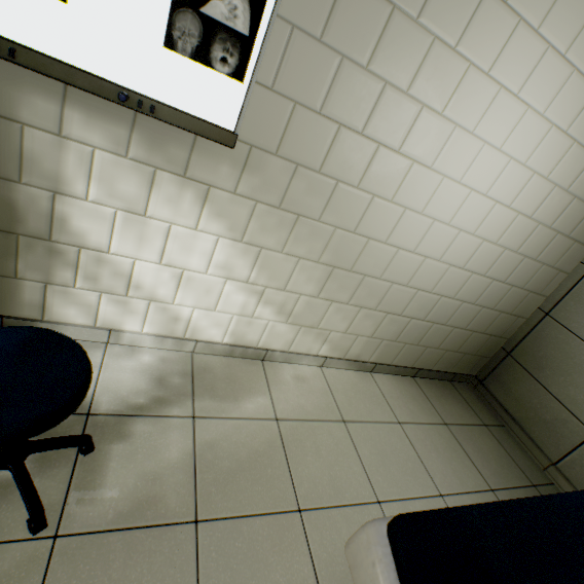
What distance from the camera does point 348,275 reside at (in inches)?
85.3

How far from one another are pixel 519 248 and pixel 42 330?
115 inches

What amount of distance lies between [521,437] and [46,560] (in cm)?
332

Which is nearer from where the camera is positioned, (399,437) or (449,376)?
(399,437)

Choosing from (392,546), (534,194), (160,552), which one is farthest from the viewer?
(534,194)

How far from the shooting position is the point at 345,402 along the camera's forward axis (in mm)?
2402

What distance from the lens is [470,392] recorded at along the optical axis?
10.7 ft

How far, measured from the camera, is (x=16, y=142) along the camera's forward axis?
131 centimetres

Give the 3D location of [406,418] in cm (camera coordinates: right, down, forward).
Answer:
(87, 96, 253)

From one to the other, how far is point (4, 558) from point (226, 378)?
46.7 inches

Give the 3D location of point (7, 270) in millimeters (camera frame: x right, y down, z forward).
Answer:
(-1381, -104, 1590)

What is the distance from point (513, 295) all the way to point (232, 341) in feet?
7.67

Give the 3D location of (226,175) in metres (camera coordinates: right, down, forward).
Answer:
(-0.32, -0.57, 1.59)

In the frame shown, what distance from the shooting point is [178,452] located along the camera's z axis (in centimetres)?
162

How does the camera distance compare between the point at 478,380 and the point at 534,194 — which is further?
the point at 478,380

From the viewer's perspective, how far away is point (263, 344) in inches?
92.1

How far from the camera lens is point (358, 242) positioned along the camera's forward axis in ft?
6.67

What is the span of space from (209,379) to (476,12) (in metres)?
2.34

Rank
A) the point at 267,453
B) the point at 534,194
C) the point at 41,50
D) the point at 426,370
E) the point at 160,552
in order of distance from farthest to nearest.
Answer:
1. the point at 426,370
2. the point at 534,194
3. the point at 267,453
4. the point at 160,552
5. the point at 41,50

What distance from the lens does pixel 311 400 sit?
2.27m

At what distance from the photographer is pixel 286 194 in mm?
1732

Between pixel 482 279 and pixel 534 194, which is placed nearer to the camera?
pixel 534 194

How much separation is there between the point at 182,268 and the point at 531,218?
2.37m
